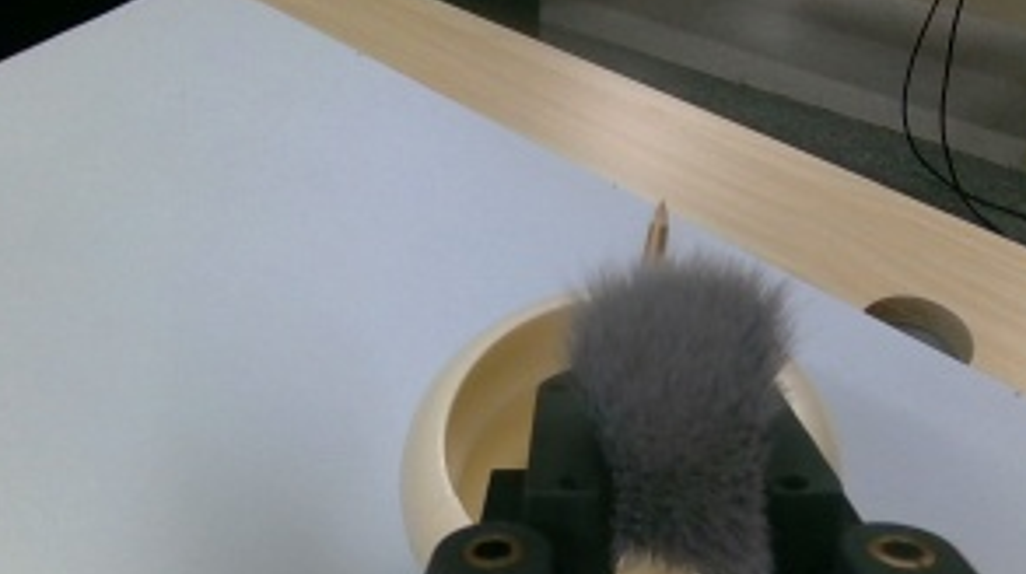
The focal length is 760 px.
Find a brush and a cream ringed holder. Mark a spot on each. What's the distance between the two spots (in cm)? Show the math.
Brush: pixel (684, 400), depth ≈ 8.4 cm
Cream ringed holder: pixel (481, 439), depth ≈ 19.2 cm
Gap across the image ≈ 3.9 cm
Depth gap = 19.2 - 8.4 = 10.8 cm
Distance = √(gap across the image² + depth gap²) = √(3.9² + 10.8²) = 11.5 cm
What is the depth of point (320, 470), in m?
0.285
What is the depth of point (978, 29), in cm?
151.3
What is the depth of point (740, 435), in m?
0.081
